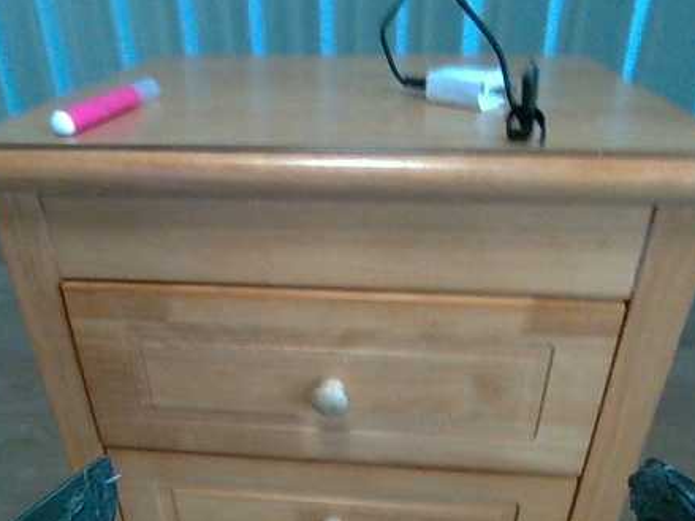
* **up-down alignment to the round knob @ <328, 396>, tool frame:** 7 inches down.
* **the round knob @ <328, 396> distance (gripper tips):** 13 inches.
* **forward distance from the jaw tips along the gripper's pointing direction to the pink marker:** 13 inches.
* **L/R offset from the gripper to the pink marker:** 6 inches left.
